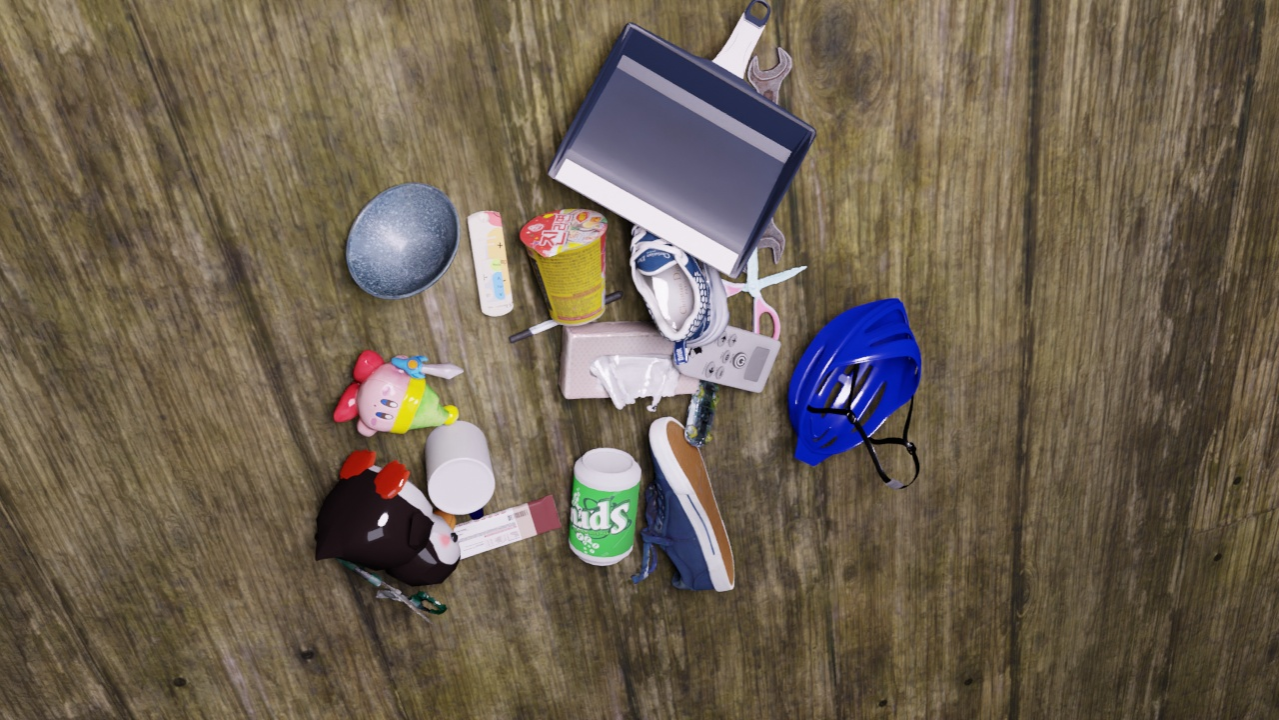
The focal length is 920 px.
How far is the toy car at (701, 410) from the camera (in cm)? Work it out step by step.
Edge pixels: (706, 381), (696, 447)
True size ≈ 8.8 cm
Size in the image = sqrt((706 - 696)^2 + (447 - 381)^2) = 67 px
Distance from the camera = focal length * true size / size in the image = 920 * 8.8 / 67 = 120.8 cm
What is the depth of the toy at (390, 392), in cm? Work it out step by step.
Edge pixels: (333, 414), (459, 414)
True size ≈ 15.1 cm
Size in the image = 459 - 333 = 126 px
Distance from the camera = focal length * true size / size in the image = 920 * 15.1 / 126 = 110.3 cm
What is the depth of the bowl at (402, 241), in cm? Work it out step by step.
Edge pixels: (402, 184), (402, 298)
True size ≈ 12.8 cm
Size in the image = 298 - 184 = 114 px
Distance from the camera = focal length * true size / size in the image = 920 * 12.8 / 114 = 103.3 cm
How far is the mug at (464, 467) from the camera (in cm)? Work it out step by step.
Edge pixels: (460, 420), (460, 515)
True size ≈ 11.8 cm
Size in the image = 515 - 420 = 95 px
Distance from the camera = focal length * true size / size in the image = 920 * 11.8 / 95 = 114.3 cm
